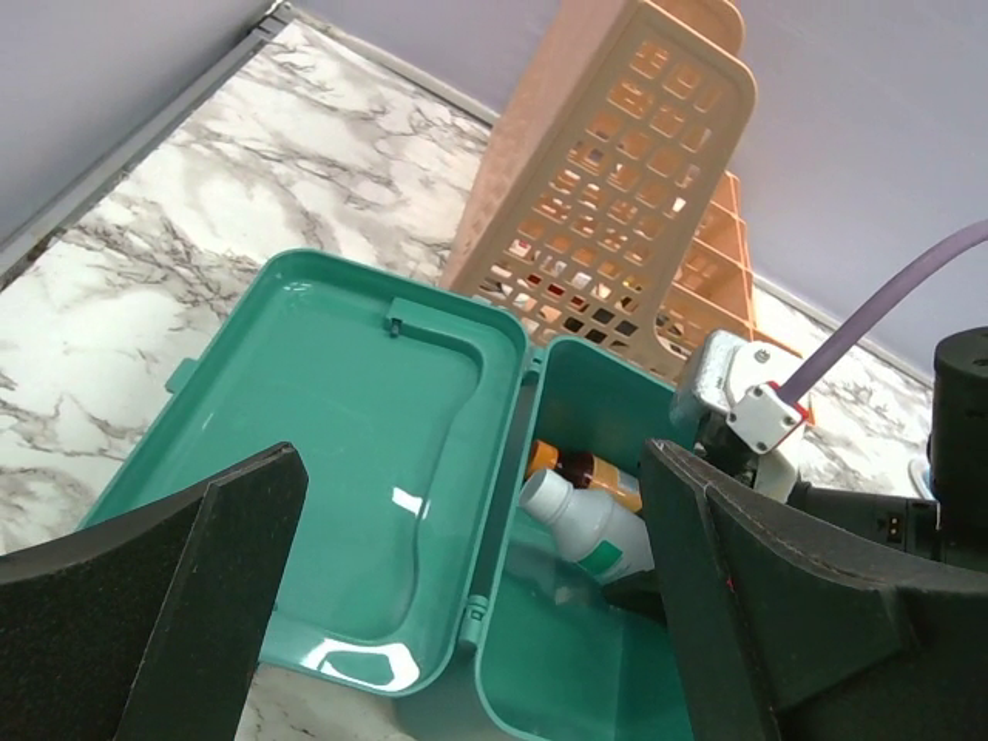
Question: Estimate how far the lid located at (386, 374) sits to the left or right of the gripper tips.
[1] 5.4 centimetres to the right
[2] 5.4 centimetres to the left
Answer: [2] 5.4 centimetres to the left

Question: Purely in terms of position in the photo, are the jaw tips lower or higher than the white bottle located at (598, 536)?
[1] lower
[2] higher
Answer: [2] higher

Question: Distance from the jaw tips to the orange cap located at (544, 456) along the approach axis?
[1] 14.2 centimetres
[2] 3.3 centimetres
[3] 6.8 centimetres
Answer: [1] 14.2 centimetres

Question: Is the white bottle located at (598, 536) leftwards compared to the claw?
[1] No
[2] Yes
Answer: [1] No

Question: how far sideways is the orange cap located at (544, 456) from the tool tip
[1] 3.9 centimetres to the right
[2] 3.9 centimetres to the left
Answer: [1] 3.9 centimetres to the right

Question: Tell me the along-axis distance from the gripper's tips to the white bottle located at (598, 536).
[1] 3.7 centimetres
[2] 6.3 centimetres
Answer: [2] 6.3 centimetres

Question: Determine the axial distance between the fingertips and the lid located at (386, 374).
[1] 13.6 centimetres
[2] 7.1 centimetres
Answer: [1] 13.6 centimetres

